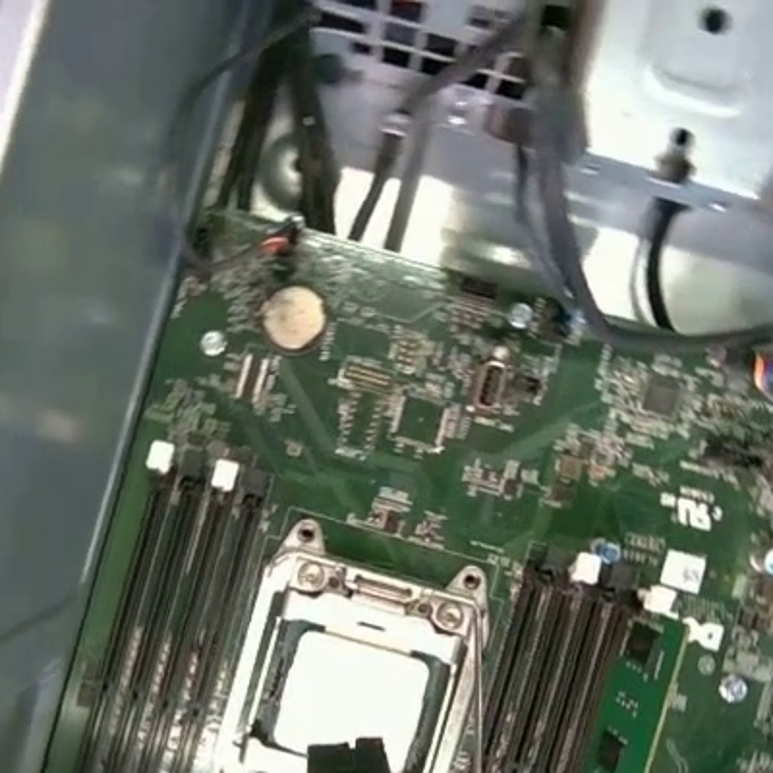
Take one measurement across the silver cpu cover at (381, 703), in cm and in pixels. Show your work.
True size ~ 7.5 cm
Edges: (241, 665), (465, 726)
Size in pixels = sqrt((465 - 241)**2 + (726 - 665)**2) = 232 px
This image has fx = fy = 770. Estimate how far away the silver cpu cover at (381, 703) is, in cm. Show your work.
Distance = focal length * true size / size in pixels = 770 * 7.5 / 232 = 24.9 cm
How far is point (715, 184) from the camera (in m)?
0.17
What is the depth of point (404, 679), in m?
0.24
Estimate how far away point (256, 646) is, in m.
0.25
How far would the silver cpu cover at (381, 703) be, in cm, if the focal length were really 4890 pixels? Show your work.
Distance = focal length * true size / size in pixels = 4890 * 7.5 / 232 = 158.1 cm
